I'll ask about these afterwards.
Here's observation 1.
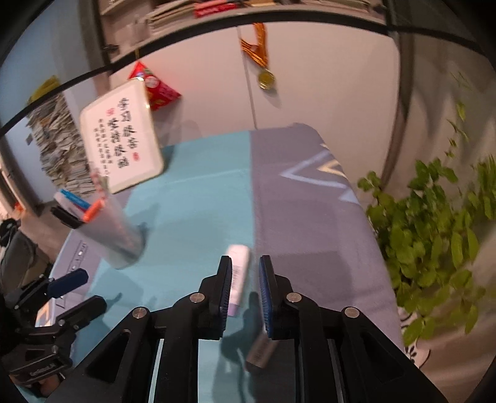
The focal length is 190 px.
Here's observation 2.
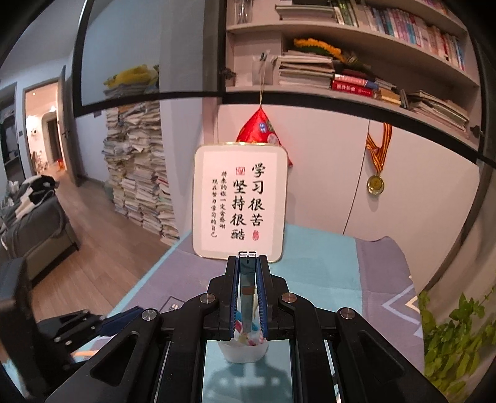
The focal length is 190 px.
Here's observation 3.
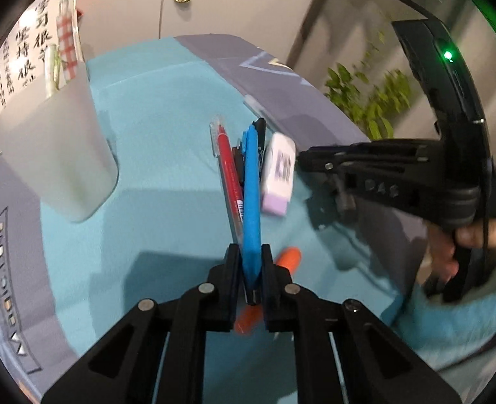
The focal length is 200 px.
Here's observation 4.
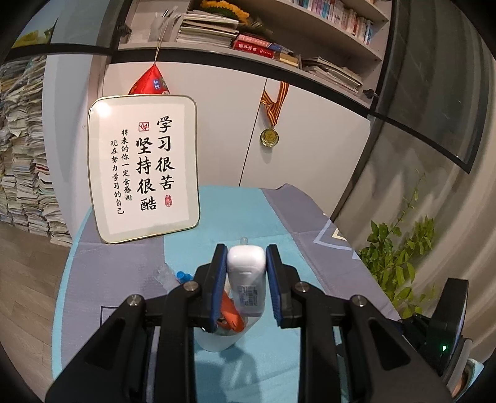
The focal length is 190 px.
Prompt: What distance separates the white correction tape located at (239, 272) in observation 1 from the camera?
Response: 18.4 cm

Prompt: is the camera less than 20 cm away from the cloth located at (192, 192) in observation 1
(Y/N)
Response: N

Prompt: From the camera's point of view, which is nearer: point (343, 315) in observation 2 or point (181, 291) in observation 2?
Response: Point (343, 315) in observation 2

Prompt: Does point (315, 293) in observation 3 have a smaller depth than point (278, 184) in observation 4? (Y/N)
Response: Y

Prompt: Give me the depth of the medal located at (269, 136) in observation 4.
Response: 61.4 cm

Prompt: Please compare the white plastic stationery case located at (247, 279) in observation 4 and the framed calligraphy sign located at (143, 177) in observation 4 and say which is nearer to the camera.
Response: The white plastic stationery case

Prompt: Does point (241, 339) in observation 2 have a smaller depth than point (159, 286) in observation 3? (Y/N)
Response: N

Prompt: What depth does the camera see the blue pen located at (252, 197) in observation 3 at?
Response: 12.3 cm

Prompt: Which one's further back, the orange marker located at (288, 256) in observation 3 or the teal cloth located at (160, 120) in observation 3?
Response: The teal cloth

